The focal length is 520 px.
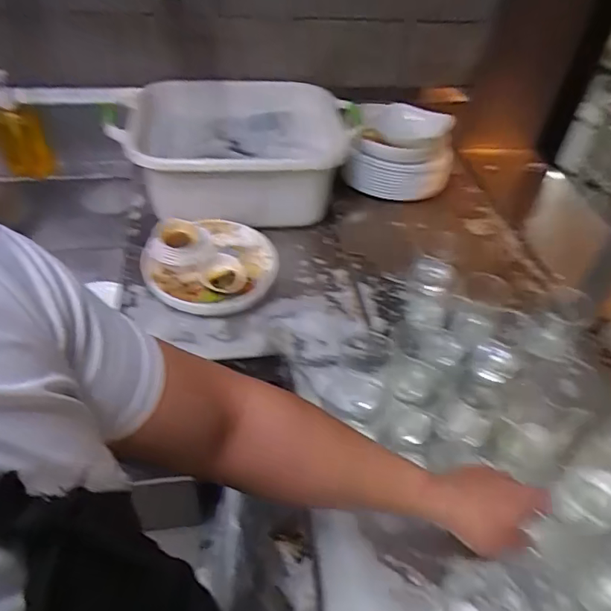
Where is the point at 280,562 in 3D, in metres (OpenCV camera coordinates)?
(-0.051, 0.523, 1.054)

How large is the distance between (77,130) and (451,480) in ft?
3.238

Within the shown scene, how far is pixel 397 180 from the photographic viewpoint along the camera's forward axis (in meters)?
1.065

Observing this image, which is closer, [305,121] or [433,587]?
[433,587]

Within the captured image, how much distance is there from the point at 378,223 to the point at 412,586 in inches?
26.87

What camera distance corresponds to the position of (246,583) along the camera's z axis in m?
0.834

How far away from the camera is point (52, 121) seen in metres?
1.065

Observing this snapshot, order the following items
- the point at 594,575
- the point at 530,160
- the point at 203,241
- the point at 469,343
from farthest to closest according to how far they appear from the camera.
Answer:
1. the point at 530,160
2. the point at 203,241
3. the point at 469,343
4. the point at 594,575

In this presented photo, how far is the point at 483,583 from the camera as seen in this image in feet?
1.738

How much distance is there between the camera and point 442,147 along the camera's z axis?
107.6 centimetres

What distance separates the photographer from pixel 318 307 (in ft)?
2.982

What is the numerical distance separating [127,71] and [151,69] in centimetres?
5.8

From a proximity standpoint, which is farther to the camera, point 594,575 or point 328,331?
point 328,331

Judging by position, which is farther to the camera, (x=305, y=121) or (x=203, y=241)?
(x=305, y=121)

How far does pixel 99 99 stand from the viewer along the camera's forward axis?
3.410 feet

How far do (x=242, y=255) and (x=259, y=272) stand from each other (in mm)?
49

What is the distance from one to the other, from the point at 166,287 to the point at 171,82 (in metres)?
0.478

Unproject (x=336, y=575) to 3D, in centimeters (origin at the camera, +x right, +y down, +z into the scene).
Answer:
(3.5, 30.5, 58.5)

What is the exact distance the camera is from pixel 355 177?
1.081 m

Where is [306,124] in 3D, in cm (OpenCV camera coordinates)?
(0.2, -37.0, 106.2)

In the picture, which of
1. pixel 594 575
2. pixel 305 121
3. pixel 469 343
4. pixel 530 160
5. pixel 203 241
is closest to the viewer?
pixel 594 575

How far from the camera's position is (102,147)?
1.087 metres

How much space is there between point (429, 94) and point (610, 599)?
1050 millimetres
